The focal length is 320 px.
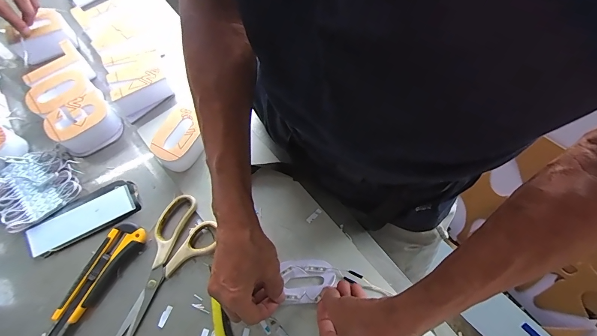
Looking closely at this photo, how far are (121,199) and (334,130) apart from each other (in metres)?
0.33

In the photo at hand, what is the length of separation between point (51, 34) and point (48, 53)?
0.03m

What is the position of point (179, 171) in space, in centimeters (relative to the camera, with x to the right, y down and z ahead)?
(-17.5, 0.5, 46.5)

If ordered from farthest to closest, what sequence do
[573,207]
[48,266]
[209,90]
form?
[48,266]
[209,90]
[573,207]

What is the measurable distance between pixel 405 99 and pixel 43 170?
0.49m

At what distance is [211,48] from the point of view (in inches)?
12.47

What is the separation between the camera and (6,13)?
1.561ft

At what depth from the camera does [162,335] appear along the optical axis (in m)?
0.39

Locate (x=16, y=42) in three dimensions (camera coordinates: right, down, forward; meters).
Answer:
(-0.438, -0.195, 0.494)

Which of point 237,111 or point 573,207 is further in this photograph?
point 237,111

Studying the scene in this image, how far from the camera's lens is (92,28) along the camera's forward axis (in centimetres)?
51.1

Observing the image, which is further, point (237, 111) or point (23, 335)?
point (23, 335)

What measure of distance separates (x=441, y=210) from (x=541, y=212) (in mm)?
156

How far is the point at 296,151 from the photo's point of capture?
1.333ft

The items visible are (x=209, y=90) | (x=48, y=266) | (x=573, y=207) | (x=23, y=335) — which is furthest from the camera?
(x=48, y=266)

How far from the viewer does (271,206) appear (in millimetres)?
448

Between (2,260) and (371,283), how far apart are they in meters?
0.50

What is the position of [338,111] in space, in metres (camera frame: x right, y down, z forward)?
(0.035, -0.049, 0.274)

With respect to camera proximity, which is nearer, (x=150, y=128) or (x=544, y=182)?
(x=544, y=182)

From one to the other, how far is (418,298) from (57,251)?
1.474 feet

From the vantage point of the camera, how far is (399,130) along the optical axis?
261mm

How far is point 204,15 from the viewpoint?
1.018 feet

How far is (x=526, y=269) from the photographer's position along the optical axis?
0.26 m
